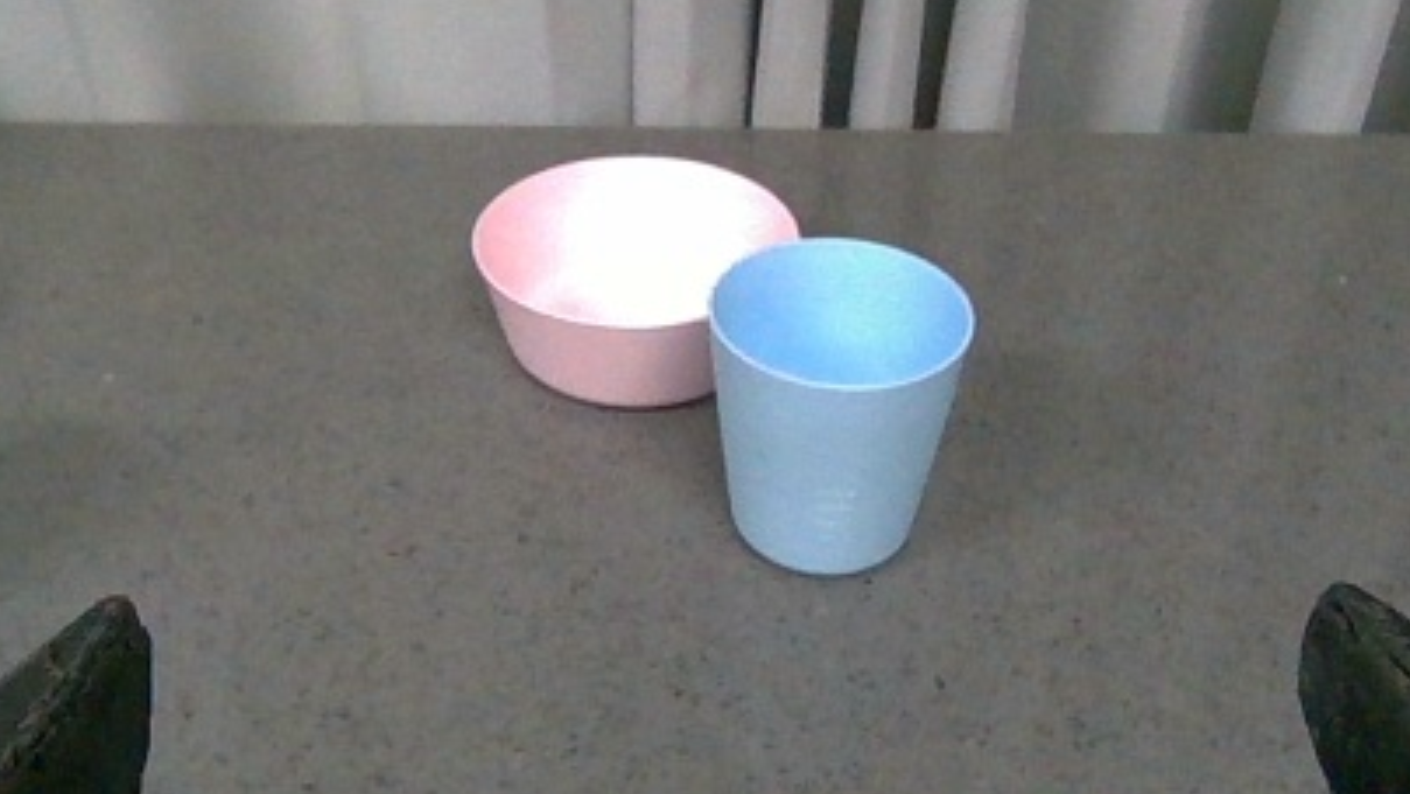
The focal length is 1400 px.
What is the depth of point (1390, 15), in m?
0.635
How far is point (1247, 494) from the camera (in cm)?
45.2
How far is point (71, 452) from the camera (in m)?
0.480
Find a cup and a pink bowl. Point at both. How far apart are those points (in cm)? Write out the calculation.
Cup: at (841, 337), depth ≈ 44.0 cm
Pink bowl: at (600, 257), depth ≈ 56.1 cm
Gap across the image ≈ 8.2 cm
Depth gap = 56.1 - 44.0 = 12.1 cm
Distance = √(gap across the image² + depth gap²) = √(8.2² + 12.1²) = 14.6 cm
